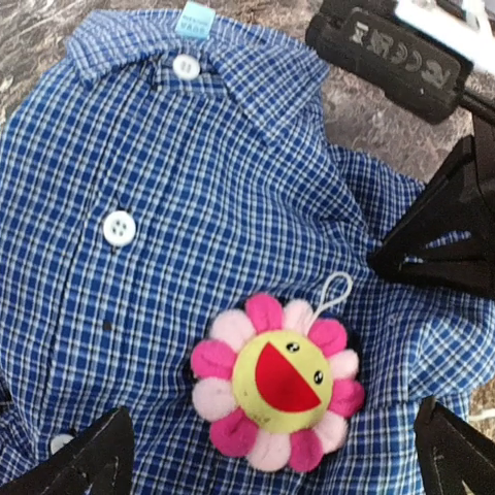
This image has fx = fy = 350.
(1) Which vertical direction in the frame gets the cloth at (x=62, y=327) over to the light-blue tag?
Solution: Up.
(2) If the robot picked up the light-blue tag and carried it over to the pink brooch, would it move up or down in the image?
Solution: Down.
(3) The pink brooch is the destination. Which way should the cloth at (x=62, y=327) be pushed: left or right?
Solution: Right.
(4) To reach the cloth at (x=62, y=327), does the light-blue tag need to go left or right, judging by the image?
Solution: Left.
